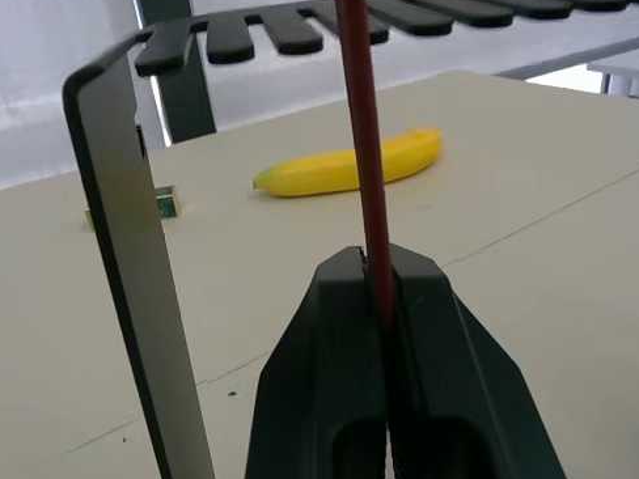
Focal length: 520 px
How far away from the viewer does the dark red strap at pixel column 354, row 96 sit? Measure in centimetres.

7 centimetres

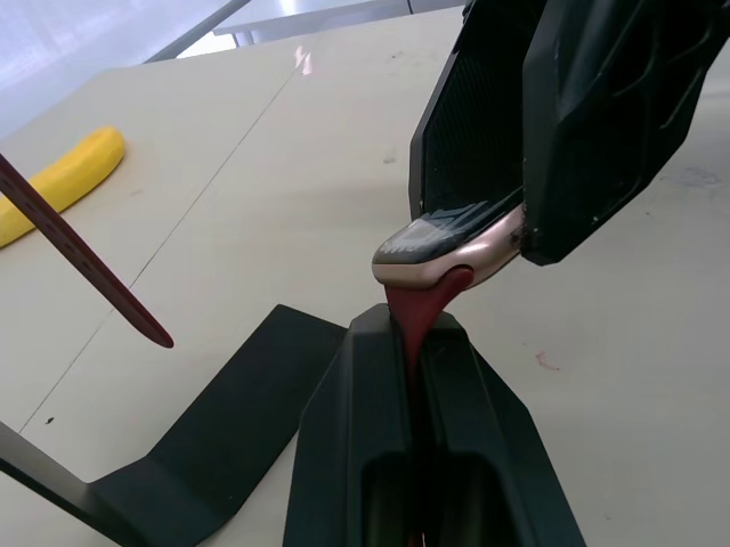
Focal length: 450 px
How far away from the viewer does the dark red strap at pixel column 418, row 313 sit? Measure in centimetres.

7 centimetres

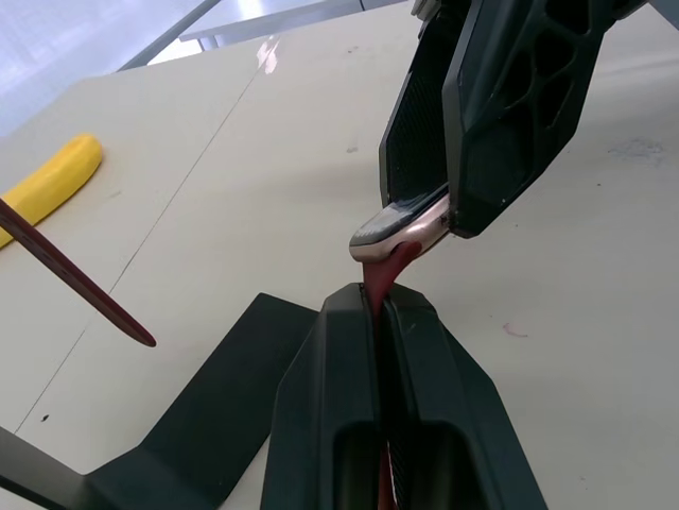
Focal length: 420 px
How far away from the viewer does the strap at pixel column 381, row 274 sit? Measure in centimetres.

8 centimetres

